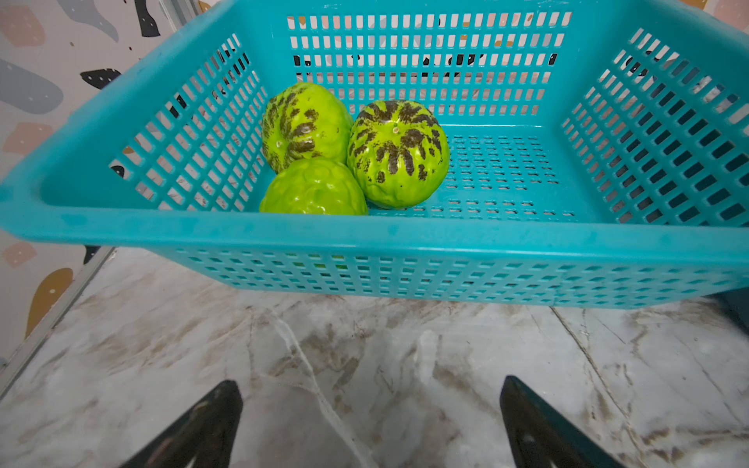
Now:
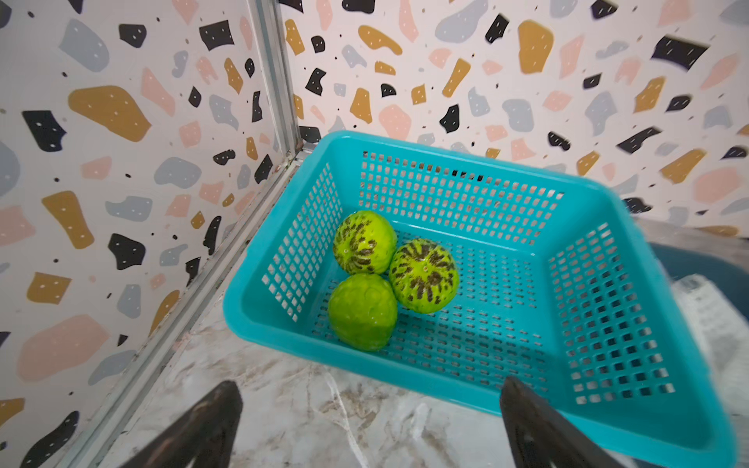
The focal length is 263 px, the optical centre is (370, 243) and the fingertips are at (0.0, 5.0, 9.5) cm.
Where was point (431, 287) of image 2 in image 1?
[409, 150]
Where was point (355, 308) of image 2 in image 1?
[290, 196]
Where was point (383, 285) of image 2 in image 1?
[335, 164]
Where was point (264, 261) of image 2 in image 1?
[105, 130]
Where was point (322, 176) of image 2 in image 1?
[227, 49]
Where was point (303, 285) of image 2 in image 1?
[224, 205]
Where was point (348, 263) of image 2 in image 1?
[285, 161]
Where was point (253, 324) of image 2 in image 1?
[62, 210]
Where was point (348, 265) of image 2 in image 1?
[285, 163]
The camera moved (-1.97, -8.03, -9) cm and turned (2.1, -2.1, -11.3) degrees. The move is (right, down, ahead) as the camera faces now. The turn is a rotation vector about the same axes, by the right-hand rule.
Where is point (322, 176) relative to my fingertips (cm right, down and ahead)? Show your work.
Match in image 1: (227, 49)
Lens distortion: small
Corrected for the turn = (227, 49) rotated by (-2.1, 2.1, 11.3) degrees = (281, 44)
Parallax in y = 44 - 176 = -132 px
Pixels from centre = 44 - 243 = -199 px
Depth = (focal length · move down - pixels from centre · move ahead) / parallax = (263 · (-8.03) - (-199) · (-9)) / (-132) = (-2111.89 - 1791) / (-132) = -3902.89 / (-132) = 29.6 cm
Right of the camera ≈ -5.4 cm
Down from the camera ≈ -7.0 cm
Offset = (right, down, depth) - fingertips = (-5.4, -7.0, 29.6) - (0.0, 5.0, 9.5) = (-5.4, -12.0, 20.1) cm
Between the fingers? no
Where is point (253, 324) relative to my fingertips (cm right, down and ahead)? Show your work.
Match in image 1: (62, 210)
Lens distortion: small
Corrected for the turn = (62, 210) rotated by (-2.1, 2.1, 11.3) degrees = (97, 165)
Parallax in y = 165 - 324 = -159 px
Pixels from centre = 165 - 243 = -78 px
Depth = (focal length · move down - pixels from centre · move ahead) / parallax = (263 · (-8.03) - (-78) · (-9)) / (-159) = (-2111.89 - 702) / (-159) = -2813.89 / (-159) = 17.7 cm
Right of the camera ≈ -7.8 cm
Down from the camera ≈ 5.1 cm
Offset = (right, down, depth) - fingertips = (-7.8, 5.1, 17.7) - (0.0, 5.0, 9.5) = (-7.8, 0.1, 8.2) cm
Between the fingers? no
